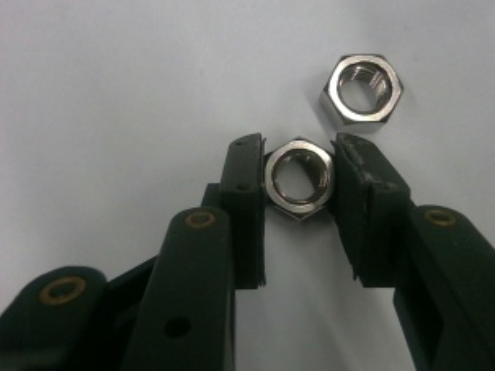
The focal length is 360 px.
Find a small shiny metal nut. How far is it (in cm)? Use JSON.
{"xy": [299, 151], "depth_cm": 9.3}
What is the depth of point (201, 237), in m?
0.068
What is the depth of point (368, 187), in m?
0.075
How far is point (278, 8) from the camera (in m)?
0.115
